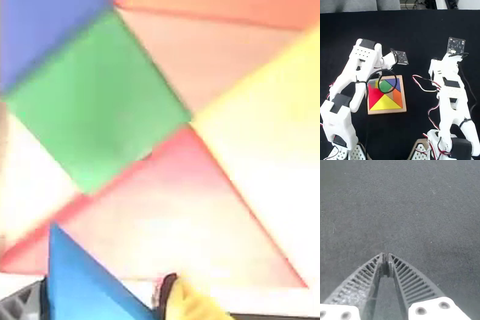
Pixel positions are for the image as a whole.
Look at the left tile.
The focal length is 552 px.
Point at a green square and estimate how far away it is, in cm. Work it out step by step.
Pixel: (96, 96)
Edge pixels: (43, 146), (151, 61)
Apparent span = sqrt((151 - 43)^2 + (146 - 61)^2) = 137 px
True span ≈ 3.6 cm
Depth = focal length * true span / apparent span = 552 * 3.6 / 137 = 14.5 cm
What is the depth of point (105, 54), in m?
0.14
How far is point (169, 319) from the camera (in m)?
0.12
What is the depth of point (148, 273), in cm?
17.0
